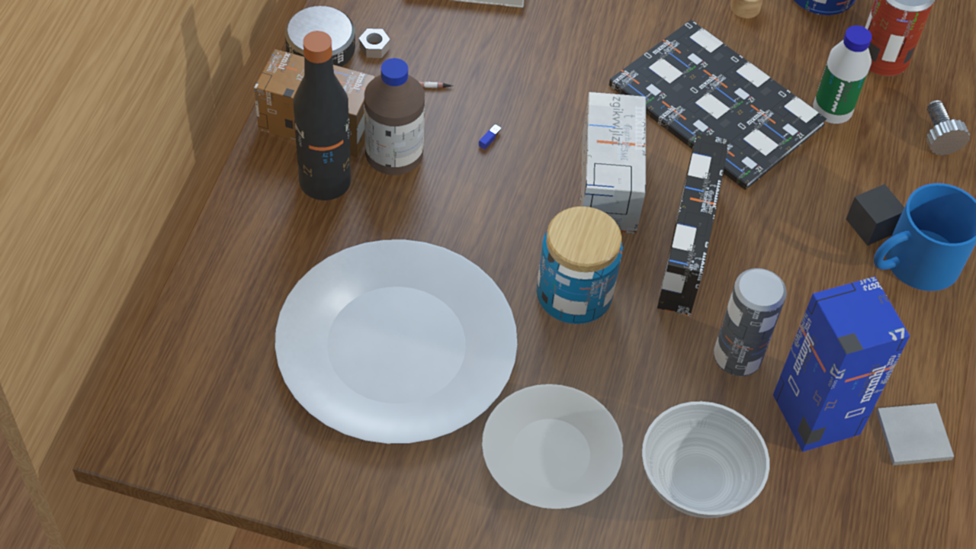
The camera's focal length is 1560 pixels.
Estimate depth: the spot at (473, 523). Roughly is fine.
approx. 1.6 m
I'm checking: the can at (325, 23) further than 3.6 m from the camera?
no
Distance from the can at (325, 23) to the spot at (473, 523)? Roughly is fine.
approx. 0.7 m
